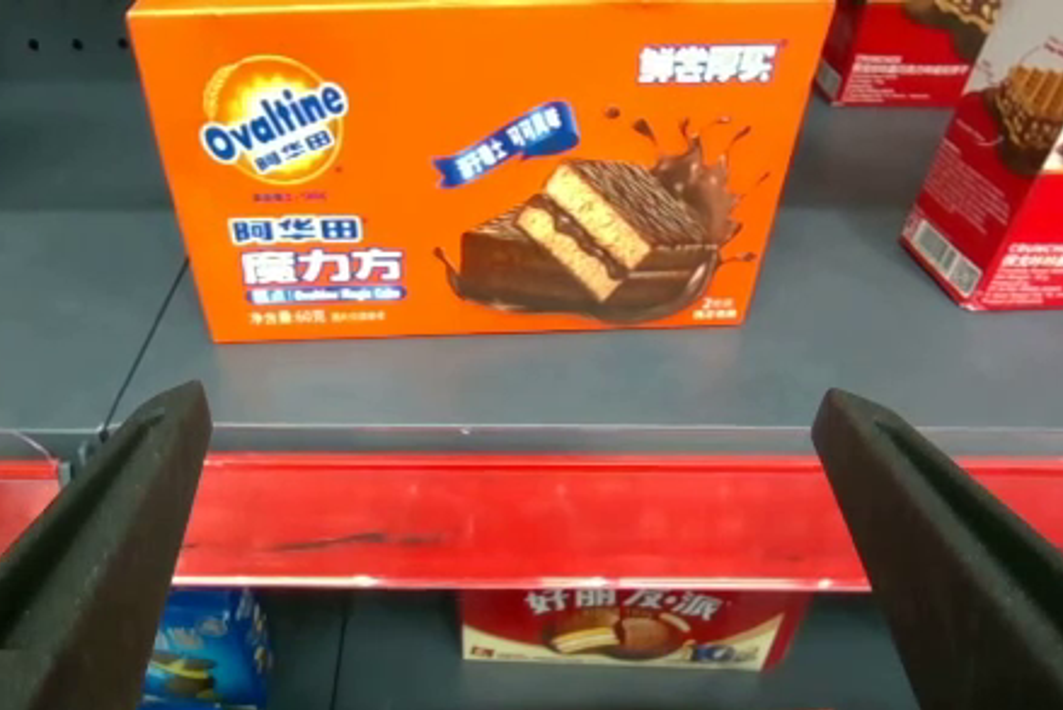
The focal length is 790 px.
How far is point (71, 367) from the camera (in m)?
0.260
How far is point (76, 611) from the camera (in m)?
0.078
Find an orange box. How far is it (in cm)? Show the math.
Pixel: (461, 165)
Endpoints: (168, 170), (785, 170)
Span in pixels = 785 - 168 = 617 px
Actual span ~ 17.6 cm
Distance = focal length * actual span / span in pixels = 790 * 17.6 / 617 = 22.5 cm
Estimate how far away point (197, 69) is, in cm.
20.3
